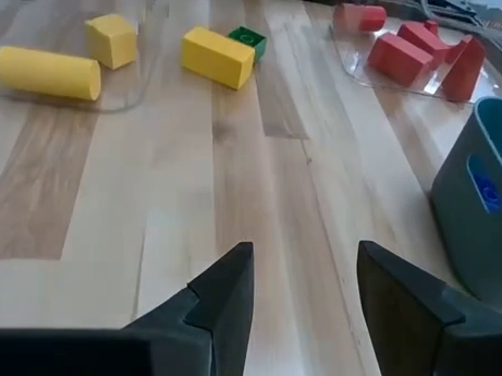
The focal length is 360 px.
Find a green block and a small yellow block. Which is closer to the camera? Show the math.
Green block: pixel (240, 34), depth ≈ 35.4 cm
Small yellow block: pixel (109, 32), depth ≈ 28.6 cm
Comparison: 28.6 < 35.4
Answer: small yellow block
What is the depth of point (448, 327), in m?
0.060
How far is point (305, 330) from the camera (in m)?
0.202
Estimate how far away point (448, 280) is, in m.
0.246
